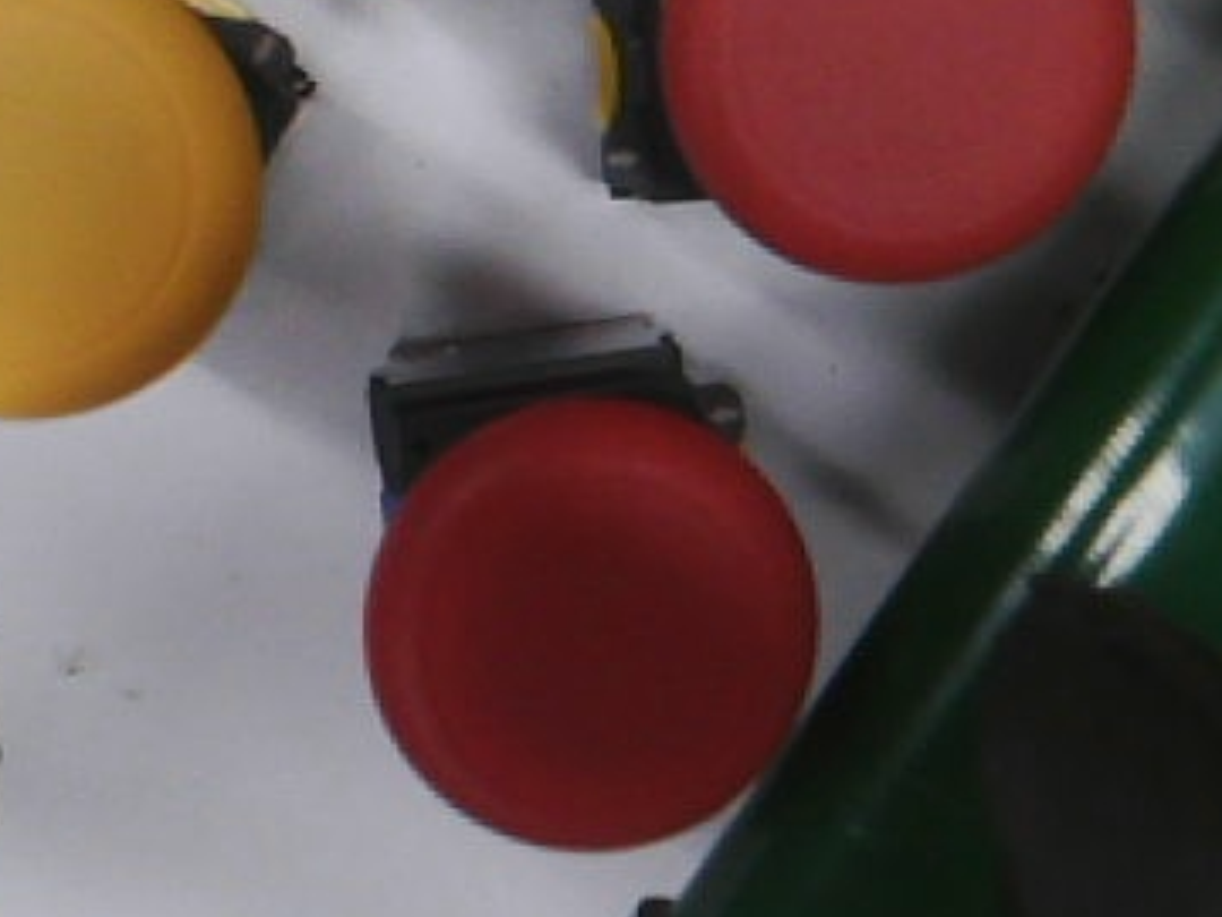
the red button located at (595, 585) est. width	3.7 centimeters
